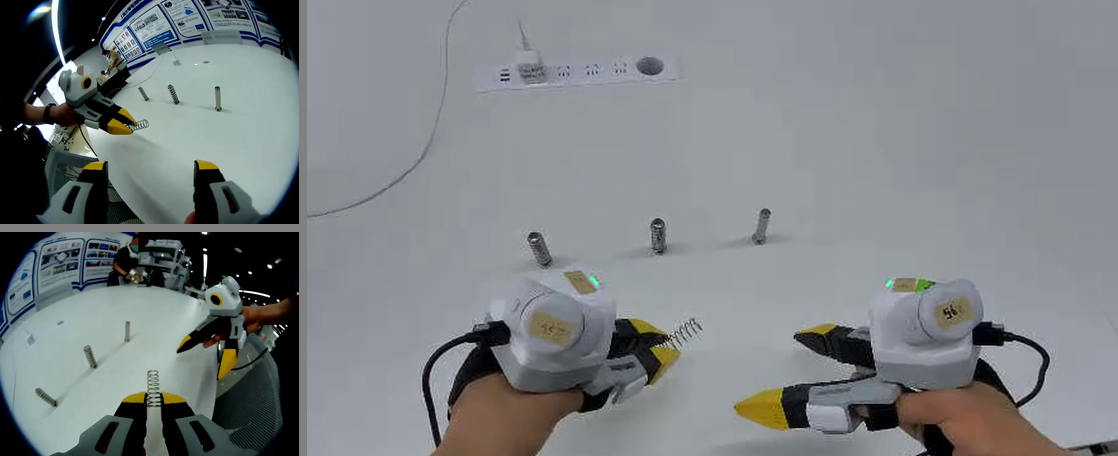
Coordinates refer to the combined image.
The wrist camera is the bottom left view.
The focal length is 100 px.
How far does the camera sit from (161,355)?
254 mm

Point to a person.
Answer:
(126, 260)

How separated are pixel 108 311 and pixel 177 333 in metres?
0.32

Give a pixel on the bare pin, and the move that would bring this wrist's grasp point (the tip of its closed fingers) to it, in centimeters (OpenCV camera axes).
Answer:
(127, 331), offset (-6.6, -9.8, 13.6)

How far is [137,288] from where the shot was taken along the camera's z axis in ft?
3.46

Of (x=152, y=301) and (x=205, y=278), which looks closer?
(x=152, y=301)

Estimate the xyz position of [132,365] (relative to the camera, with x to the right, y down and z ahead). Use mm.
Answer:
(-41, 43, 214)

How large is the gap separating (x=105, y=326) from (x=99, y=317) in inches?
3.14

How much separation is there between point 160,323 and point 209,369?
0.826 ft

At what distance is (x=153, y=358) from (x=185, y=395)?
117 millimetres

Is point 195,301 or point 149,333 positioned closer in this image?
point 149,333

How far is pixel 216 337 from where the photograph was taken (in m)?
0.19

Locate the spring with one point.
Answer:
[153,387]

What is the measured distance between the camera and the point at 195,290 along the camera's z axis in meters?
4.29

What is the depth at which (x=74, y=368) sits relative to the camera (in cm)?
17.1

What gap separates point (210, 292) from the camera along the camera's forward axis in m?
0.15

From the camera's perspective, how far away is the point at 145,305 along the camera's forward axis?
531 mm

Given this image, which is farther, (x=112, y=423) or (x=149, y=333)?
(x=149, y=333)

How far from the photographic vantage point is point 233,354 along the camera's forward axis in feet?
0.34

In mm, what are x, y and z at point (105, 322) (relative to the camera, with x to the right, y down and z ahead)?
(-169, -89, 332)
